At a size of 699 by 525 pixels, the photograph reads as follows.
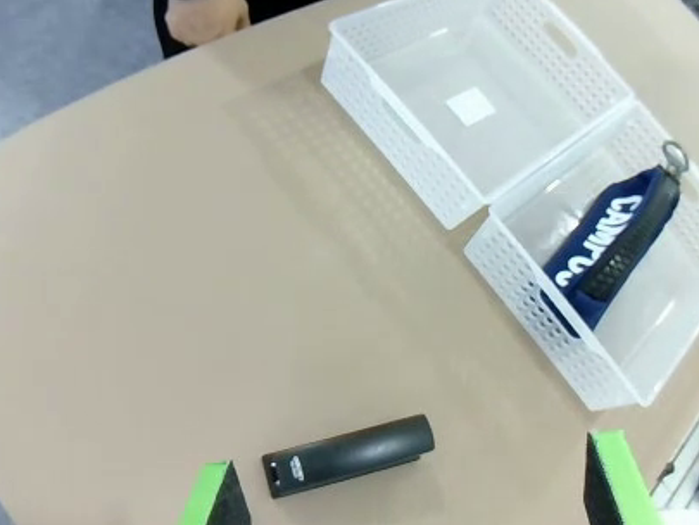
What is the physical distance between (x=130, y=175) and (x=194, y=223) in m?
0.069

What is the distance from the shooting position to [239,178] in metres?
0.524

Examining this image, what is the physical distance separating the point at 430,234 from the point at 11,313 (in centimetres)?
36.0

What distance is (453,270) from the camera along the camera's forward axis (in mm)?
553

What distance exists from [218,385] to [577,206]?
1.365ft

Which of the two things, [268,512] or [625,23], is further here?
[625,23]

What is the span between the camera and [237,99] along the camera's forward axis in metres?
0.558

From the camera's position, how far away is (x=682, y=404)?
57.7cm

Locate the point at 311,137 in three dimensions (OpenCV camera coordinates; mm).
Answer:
(-35, -115, 565)

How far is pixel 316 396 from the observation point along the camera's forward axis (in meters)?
0.467

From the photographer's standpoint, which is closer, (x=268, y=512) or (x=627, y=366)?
(x=268, y=512)

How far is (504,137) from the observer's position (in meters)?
0.642

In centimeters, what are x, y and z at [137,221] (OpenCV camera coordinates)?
(-16.9, -3.3, 47.9)

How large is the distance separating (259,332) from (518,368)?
0.749 ft

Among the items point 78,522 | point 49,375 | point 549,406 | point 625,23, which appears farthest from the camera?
point 625,23

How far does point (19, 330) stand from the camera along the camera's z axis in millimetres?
416

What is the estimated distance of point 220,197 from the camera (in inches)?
20.11
